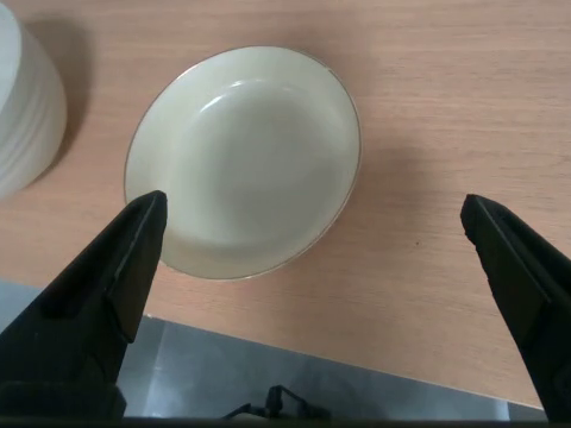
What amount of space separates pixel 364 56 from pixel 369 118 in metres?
0.044

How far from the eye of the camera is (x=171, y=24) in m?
0.290

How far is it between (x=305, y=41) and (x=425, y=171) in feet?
0.390

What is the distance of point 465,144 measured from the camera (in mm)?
199

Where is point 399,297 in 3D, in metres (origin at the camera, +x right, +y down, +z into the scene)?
(0.053, 0.039, 0.181)

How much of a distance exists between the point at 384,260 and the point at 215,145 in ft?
0.398

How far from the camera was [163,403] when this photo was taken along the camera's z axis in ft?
3.336

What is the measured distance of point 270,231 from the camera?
0.686 feet

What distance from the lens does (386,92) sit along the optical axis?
0.222m

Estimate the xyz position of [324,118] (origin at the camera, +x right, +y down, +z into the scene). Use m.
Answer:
(0.022, -0.055, 0.226)

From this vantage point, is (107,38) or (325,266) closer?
(325,266)

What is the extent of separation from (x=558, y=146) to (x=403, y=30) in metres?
0.110

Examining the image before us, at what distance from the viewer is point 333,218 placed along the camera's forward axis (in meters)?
0.199

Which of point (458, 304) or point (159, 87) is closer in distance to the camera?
point (458, 304)

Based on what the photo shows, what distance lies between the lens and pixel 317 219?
204mm

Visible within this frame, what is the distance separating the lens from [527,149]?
0.190 m

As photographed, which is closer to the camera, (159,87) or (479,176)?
(479,176)

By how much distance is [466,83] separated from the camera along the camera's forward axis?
21.1cm

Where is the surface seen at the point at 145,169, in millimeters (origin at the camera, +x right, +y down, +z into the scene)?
(-86, -28, 243)

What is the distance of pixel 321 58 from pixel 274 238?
117 mm

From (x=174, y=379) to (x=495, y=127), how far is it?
3.392 ft
